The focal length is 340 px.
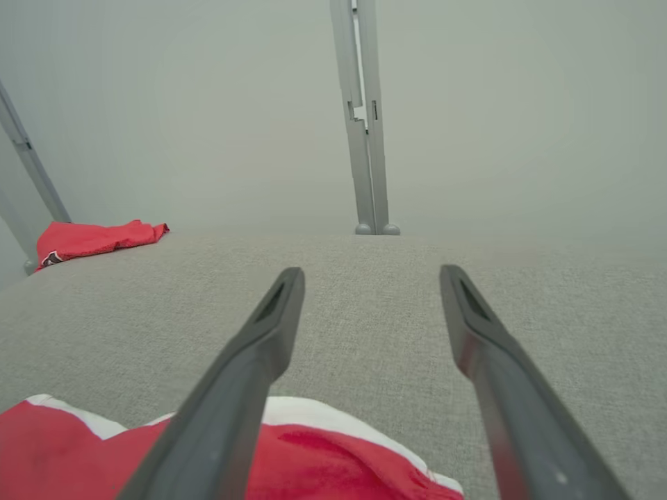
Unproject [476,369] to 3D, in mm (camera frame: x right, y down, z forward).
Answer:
(34, 28, 79)

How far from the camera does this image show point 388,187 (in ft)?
2.368

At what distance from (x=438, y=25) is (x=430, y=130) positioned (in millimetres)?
170

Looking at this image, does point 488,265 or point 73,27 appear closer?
point 488,265

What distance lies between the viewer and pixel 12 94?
0.966 meters

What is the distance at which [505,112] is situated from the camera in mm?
575

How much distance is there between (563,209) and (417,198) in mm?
275

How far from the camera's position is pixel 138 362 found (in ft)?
0.981

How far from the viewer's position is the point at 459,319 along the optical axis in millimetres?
87

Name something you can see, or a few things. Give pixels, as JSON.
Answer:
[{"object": "garment", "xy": [54, 452]}]

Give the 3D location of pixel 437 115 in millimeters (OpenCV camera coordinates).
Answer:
(192, -248, 618)

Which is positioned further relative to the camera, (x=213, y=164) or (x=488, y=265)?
(x=213, y=164)

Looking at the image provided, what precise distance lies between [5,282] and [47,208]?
36.1 centimetres

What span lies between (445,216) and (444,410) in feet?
1.800

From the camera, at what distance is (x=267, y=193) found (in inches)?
32.84

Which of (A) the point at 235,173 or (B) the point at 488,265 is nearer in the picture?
(B) the point at 488,265

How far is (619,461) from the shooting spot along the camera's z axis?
0.169 meters

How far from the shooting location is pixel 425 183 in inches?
27.06
